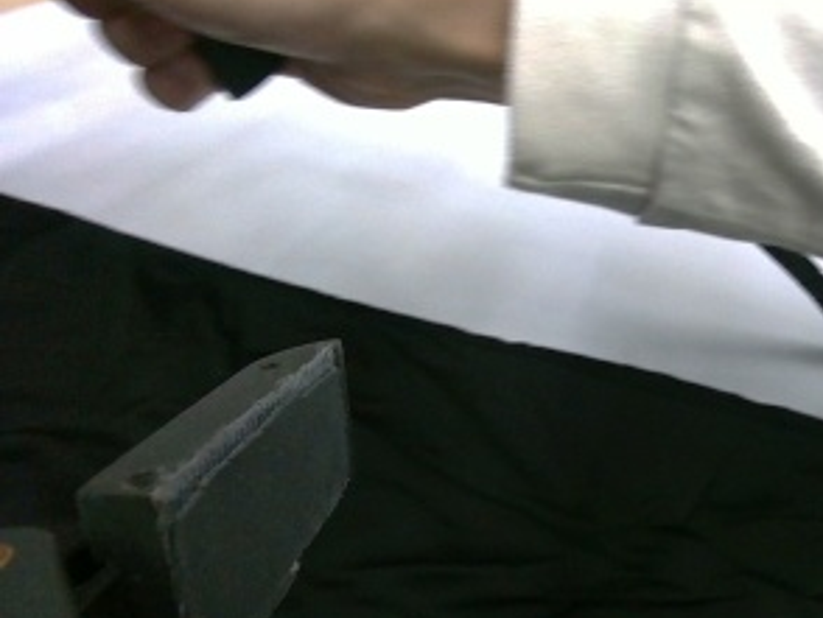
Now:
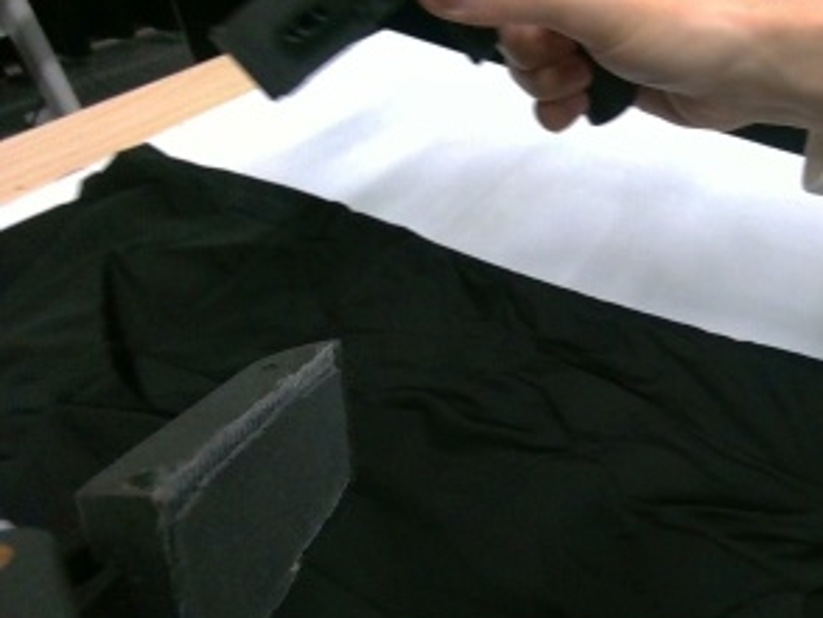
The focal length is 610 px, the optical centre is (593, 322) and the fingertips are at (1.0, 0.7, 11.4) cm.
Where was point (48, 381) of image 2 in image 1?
out of view
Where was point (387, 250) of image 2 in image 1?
[37, 239]
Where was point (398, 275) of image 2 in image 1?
[47, 274]
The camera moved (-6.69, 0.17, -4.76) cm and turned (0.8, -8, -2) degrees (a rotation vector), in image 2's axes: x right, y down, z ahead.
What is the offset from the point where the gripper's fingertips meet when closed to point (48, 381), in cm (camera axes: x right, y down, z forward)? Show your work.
In image 1: out of view, so can't triangulate
Depth ≈ 20.4 cm
Right of the camera ≈ -18.4 cm
Down from the camera ≈ 2.0 cm
Offset = (right, down, depth) - fingertips = (-18.4, 2.0, 20.4) - (1.0, 0.7, 11.4) = (-19.4, 1.3, 9.0) cm
Would the fingertips close on that exact spot? no
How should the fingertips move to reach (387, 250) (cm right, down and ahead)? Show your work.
In image 1: (37, 239)
Lens distortion: small
Corrected for the turn = (37, 239) rotated by (-0.8, 8, 2) degrees = (180, 240)
Parallax in x = 180 - 387 = -207 px
Pixels from centre = 180 - 593 = -413 px
Depth = (focal length · move right - pixels from centre · move ahead) / parallax = (610 · (-6.69) - (-413) · (-4.76)) / (-207) = (-4080.9 - 1965.88) / (-207) = -6046.78 / (-207) = 29.2 cm
Right of the camera = (x - centre x) · depth / focal length = (387 - 593) · 29.2 / 610 = -9.9 cm
Down from the camera = (y - centre y) · depth / focal length = (250 - 322) · 29.2 / 610 = -3.4 cm
Offset = (right, down, depth) - fingertips = (-9.9, -3.4, 29.2) - (1.0, 0.7, 11.4) = (-10.9, -4.1, 17.8) cm
Would the fingertips close on that exact spot? no
